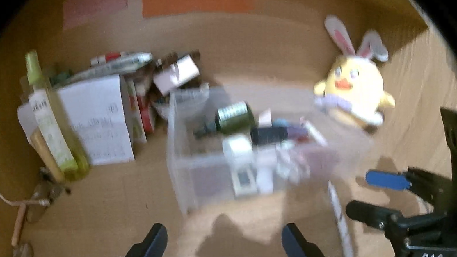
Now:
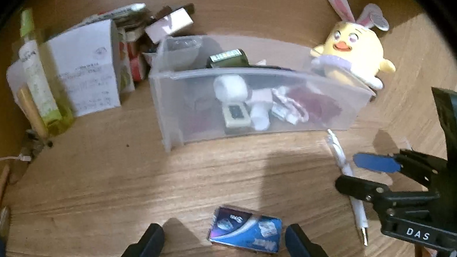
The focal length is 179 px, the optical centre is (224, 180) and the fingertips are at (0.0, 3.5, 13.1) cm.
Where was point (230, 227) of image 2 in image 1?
out of view
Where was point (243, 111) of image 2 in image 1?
[249, 177]
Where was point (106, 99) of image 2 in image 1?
[121, 152]
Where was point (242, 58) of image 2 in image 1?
[248, 115]
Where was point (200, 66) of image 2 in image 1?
[209, 118]
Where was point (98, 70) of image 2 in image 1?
[111, 125]
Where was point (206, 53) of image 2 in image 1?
[213, 103]
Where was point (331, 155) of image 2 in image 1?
[330, 210]
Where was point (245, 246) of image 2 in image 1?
out of view
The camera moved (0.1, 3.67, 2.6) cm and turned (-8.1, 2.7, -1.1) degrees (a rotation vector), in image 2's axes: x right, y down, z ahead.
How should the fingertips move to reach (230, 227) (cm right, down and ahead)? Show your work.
Match in image 1: out of view, so can't triangulate
Estimated depth ≈ 12.0 cm
Right of the camera = (x - centre x) × depth / focal length = (230 - 224) × 12.0 / 179 = 0.4 cm
Down from the camera = (y - centre y) × depth / focal length = (227 - 180) × 12.0 / 179 = 3.2 cm
Offset = (right, down, depth) - fingertips = (0.4, 3.2, 12.0) - (0.0, 3.5, 13.1) = (0.4, -0.3, -1.1) cm
Would the fingertips close on that exact spot? yes
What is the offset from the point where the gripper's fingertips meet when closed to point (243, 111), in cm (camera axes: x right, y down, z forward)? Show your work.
Match in image 1: (249, 177)
Lens distortion: too large to triangulate
Estimated depth ≈ 15.2 cm
Right of the camera ≈ 1.7 cm
Down from the camera ≈ -6.2 cm
Offset = (right, down, depth) - fingertips = (1.7, -6.2, 15.2) - (0.0, 3.5, 13.1) = (1.7, -9.7, 2.1) cm
Would the fingertips close on that exact spot? no
